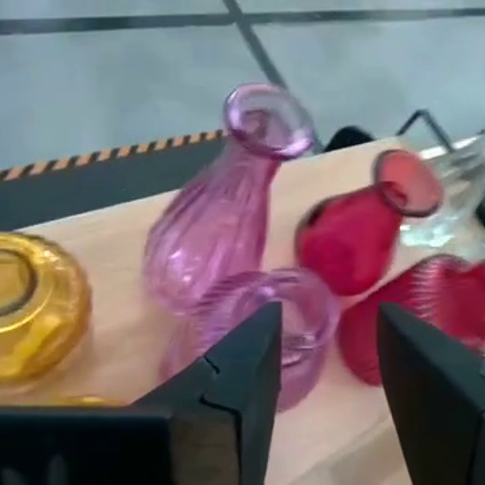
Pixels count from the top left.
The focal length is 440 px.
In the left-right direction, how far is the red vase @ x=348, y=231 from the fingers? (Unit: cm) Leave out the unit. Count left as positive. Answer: -2.2
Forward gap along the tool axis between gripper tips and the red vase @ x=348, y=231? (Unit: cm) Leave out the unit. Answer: 15.8
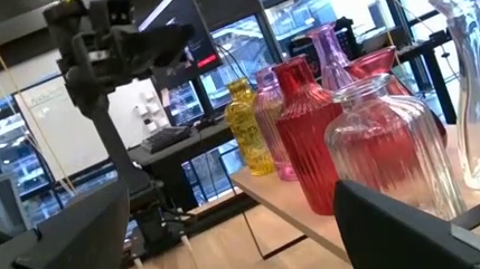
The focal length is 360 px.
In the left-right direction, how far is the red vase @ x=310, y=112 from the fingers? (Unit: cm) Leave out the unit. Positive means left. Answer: -7.6
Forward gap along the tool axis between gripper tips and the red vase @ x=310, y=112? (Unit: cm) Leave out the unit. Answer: 17.9
